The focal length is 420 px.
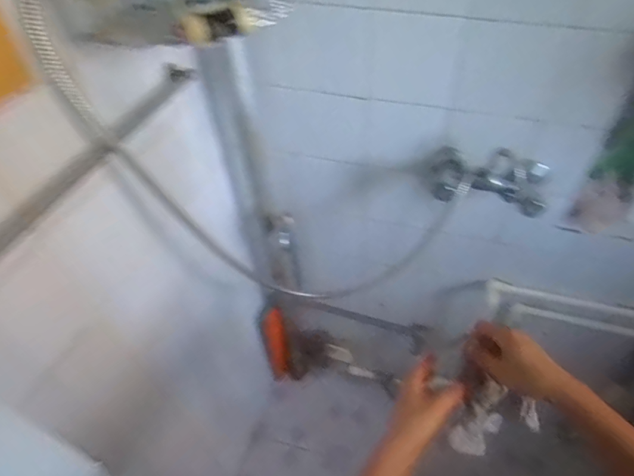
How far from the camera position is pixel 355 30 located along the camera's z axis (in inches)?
28.40

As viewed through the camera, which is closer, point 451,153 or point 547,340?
point 451,153

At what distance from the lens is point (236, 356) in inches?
46.73

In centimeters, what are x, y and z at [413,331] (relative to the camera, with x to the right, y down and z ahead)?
(27.2, 26.2, 115.0)

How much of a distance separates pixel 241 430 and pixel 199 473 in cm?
14.8

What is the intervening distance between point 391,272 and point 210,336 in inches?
18.85

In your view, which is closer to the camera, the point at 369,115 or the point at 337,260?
the point at 369,115

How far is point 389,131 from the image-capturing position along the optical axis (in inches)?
29.73

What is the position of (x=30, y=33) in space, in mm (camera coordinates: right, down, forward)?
(-298, -214, 460)

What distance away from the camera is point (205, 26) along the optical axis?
45.9 centimetres

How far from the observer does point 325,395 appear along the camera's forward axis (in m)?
1.38

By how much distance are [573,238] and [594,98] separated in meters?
0.30

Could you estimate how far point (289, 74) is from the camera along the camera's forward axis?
81.0 centimetres

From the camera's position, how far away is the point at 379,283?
3.591 ft

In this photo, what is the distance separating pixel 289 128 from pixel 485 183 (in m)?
0.39

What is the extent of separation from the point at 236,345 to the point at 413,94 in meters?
0.80

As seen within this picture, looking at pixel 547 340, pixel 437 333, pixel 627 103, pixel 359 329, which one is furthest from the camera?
pixel 359 329

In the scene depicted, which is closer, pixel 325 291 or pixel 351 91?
pixel 351 91

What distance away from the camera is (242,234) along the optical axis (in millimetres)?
1002

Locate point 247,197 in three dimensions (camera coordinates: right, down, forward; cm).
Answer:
(-15.6, -9.3, 96.6)

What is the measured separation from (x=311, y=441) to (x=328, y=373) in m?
0.21

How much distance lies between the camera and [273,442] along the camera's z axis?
128.5cm

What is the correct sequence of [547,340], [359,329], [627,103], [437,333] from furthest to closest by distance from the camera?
[359,329], [437,333], [547,340], [627,103]
